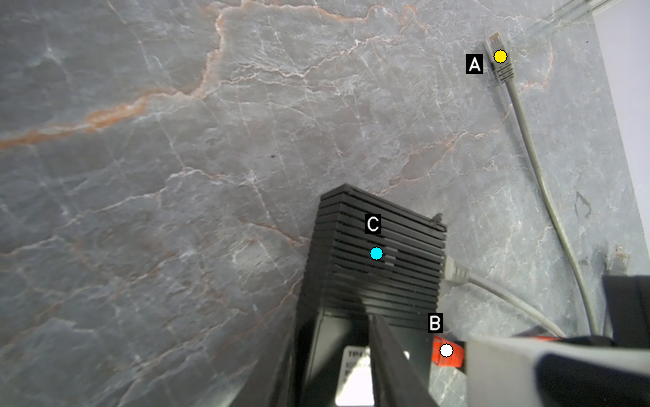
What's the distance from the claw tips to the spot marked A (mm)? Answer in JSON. {"result_mm": 265}
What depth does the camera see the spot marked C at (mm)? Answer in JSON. {"result_mm": 103}
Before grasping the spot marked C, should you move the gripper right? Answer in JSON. {"result": true}
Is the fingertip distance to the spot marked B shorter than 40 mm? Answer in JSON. {"result": false}
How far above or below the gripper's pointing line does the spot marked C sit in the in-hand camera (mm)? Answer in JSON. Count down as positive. {"down_mm": -22}
